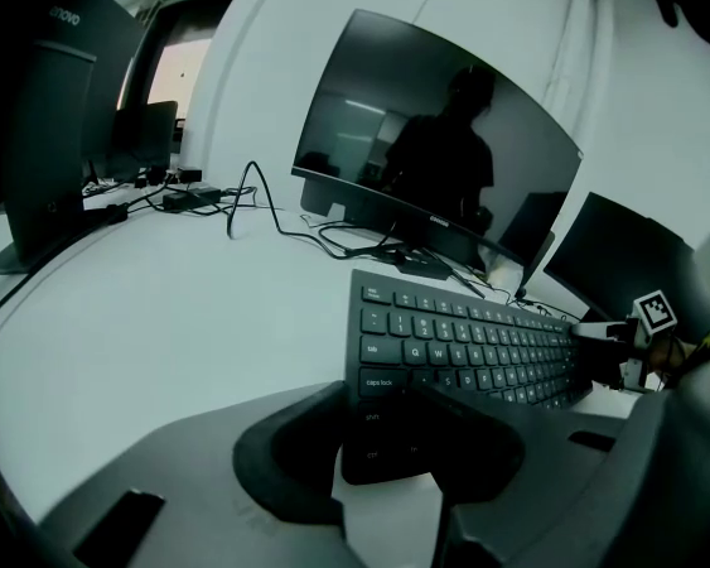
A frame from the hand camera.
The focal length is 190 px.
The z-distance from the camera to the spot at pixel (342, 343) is 168 millimeters.
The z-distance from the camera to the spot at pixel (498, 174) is 302 millimeters.
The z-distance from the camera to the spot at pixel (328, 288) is 239 millimeters.
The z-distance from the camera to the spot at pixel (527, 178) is 294 millimeters.
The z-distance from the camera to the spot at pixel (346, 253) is 340 millimeters.
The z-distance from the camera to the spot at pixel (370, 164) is 319 millimeters.
